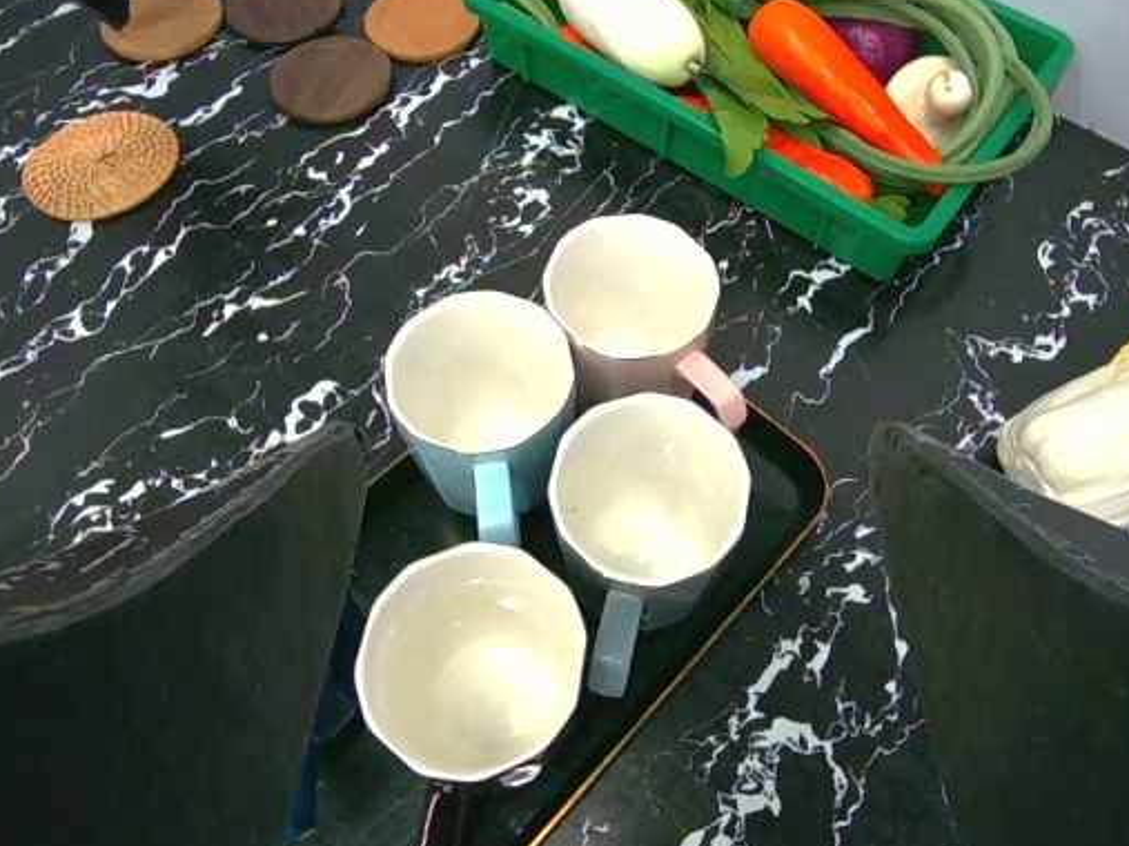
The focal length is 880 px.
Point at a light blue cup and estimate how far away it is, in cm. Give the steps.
Location: (479, 381)
Endpoints: (440, 493), (512, 296)
Apparent size = sqrt((512 - 440)^2 + (493 - 296)^2) = 210 px
True size: about 9.6 cm
Depth = focal length * true size / apparent size = 880 * 9.6 / 210 = 40.2 cm
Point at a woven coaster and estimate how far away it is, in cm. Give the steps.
Location: (110, 159)
Endpoints: (30, 201), (173, 130)
Apparent size = sqrt((173 - 30)^2 + (201 - 130)^2) = 160 px
True size: about 10.1 cm
Depth = focal length * true size / apparent size = 880 * 10.1 / 160 = 55.5 cm
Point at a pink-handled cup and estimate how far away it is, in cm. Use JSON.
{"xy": [629, 281], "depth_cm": 44.2}
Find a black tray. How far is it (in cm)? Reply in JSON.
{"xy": [370, 795], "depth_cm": 38.9}
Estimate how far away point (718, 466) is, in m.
0.370
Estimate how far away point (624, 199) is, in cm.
59.3
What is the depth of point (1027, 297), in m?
0.562
